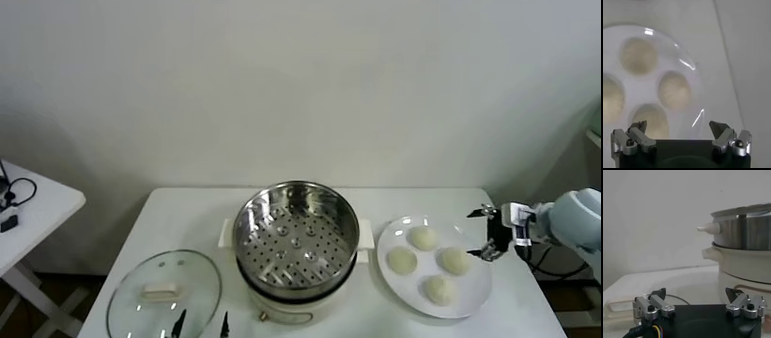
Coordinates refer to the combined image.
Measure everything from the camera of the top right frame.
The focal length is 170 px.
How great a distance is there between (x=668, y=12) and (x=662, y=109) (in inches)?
9.98

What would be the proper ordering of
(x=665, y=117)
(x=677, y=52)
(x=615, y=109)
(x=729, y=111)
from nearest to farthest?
(x=615, y=109) < (x=665, y=117) < (x=677, y=52) < (x=729, y=111)

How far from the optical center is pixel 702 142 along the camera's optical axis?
0.16m

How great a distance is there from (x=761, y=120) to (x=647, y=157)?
432 millimetres

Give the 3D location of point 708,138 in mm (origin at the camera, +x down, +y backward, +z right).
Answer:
(137, -420, 54)

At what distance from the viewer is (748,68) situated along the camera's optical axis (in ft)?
1.64

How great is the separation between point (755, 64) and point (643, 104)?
327 millimetres

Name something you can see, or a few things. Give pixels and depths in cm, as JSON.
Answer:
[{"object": "baozi", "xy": [639, 56], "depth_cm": 36.1}]

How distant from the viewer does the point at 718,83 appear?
0.47m

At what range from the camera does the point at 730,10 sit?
0.53 m

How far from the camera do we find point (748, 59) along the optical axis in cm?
49.6

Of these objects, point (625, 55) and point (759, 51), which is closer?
point (625, 55)

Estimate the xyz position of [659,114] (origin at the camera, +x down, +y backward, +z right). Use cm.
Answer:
(6.6, -36.0, -6.2)

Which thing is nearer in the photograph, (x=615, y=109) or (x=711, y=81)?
(x=615, y=109)

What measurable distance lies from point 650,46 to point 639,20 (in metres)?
0.07

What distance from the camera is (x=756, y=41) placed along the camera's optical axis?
1.530 ft

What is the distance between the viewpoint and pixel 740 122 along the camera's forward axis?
488 mm

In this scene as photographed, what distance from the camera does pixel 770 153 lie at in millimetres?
479
